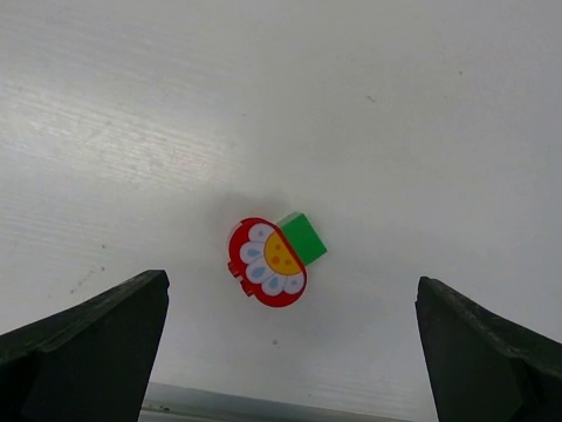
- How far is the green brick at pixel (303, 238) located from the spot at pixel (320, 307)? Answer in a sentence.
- Measured point to point, the green brick at pixel (303, 238) and the spot at pixel (320, 307) are 7 cm apart.
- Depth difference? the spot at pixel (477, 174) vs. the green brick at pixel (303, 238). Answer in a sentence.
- The difference in camera distance, the spot at pixel (477, 174) minus the green brick at pixel (303, 238), is 5 cm.
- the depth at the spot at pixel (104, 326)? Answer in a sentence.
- The camera is separated from the spot at pixel (104, 326) by 11 cm.
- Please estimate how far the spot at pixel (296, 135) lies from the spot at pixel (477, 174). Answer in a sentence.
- Going straight from the spot at pixel (296, 135) to the spot at pixel (477, 174) covers 15 cm.
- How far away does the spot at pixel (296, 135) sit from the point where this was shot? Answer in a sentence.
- In camera coordinates, the spot at pixel (296, 135) has a depth of 34 cm.
